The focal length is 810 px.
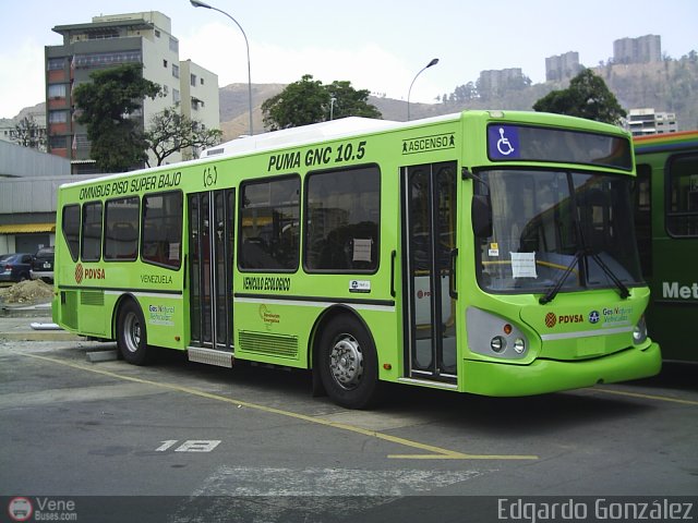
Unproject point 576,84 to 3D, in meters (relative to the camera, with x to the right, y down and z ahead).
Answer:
(18.97, -14.78, 67.44)

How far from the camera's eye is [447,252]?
790 centimetres

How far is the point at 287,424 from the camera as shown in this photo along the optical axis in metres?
8.37

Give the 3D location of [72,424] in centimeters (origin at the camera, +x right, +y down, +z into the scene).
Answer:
(-290, 171, 848)

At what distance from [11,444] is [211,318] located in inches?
157

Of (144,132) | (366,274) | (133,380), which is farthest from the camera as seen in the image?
(144,132)

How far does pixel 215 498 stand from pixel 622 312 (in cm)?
454

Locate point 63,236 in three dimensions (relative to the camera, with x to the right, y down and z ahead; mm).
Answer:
(-5368, -462, 15219)

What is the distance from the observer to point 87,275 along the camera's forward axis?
14320 millimetres

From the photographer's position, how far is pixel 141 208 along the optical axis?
12.9 meters

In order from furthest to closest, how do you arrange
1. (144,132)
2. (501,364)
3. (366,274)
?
(144,132) > (366,274) > (501,364)

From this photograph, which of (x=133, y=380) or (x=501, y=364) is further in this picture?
(x=133, y=380)

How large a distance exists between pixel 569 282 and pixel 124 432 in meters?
4.63

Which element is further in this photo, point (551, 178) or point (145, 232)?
point (145, 232)

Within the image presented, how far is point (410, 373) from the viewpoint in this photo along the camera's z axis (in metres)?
8.19

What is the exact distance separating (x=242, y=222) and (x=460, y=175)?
12.7 feet

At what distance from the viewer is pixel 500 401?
930 cm

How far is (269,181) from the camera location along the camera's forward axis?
10.2 meters

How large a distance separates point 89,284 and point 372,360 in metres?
7.51

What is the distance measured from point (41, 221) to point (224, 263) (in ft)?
164

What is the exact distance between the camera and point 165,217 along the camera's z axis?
12273 millimetres

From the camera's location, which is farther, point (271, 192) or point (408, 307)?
point (271, 192)

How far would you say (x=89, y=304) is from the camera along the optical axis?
14289 millimetres
